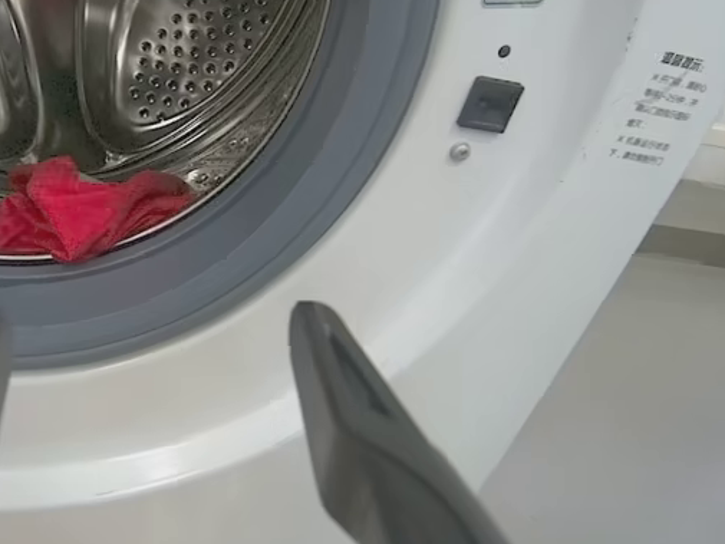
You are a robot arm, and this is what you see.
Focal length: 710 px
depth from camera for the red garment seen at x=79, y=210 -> 0.332 m.
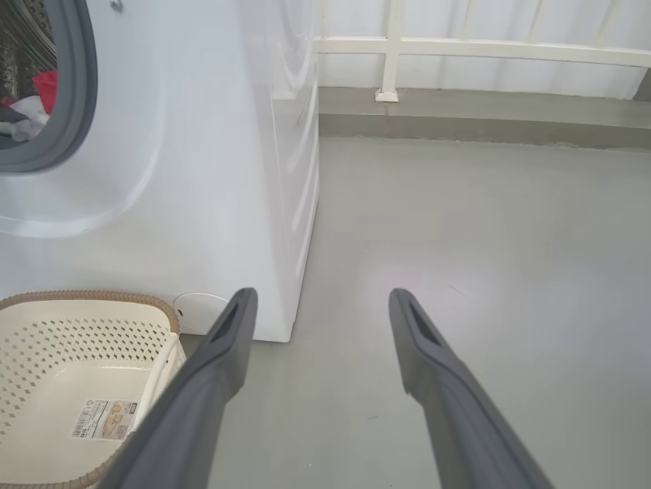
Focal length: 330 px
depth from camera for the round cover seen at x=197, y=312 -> 0.443 m.
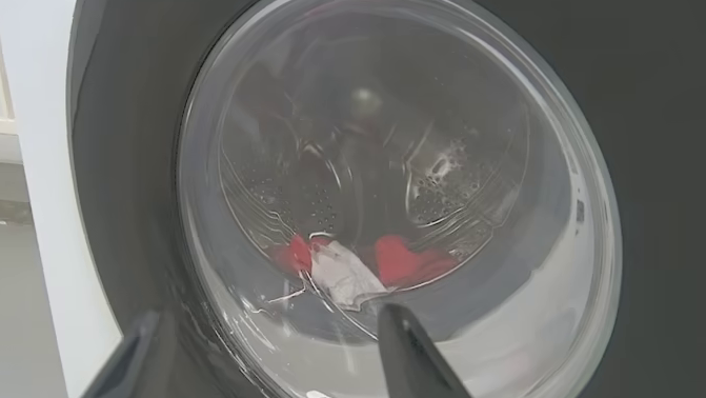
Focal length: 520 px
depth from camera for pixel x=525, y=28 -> 0.346 m.
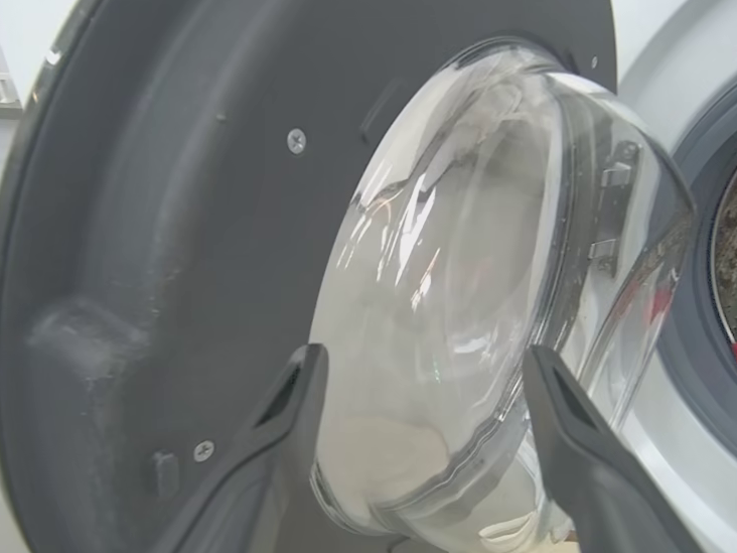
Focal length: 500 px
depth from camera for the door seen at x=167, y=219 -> 0.140 m.
